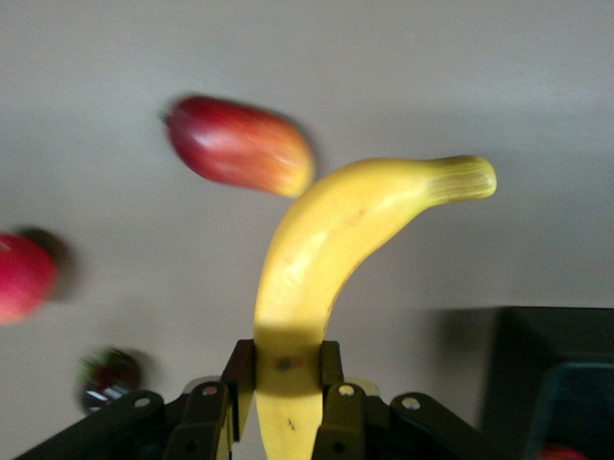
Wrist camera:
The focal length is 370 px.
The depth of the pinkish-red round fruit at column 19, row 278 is thirty-one centimetres.
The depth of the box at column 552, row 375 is twenty-eight centimetres.
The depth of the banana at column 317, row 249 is fourteen centimetres.
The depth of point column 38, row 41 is thirty-one centimetres.
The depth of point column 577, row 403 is forty centimetres.
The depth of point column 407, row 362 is thirty-nine centimetres.
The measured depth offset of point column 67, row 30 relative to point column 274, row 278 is fifteen centimetres.
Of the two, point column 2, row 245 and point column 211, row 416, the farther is point column 2, row 245.
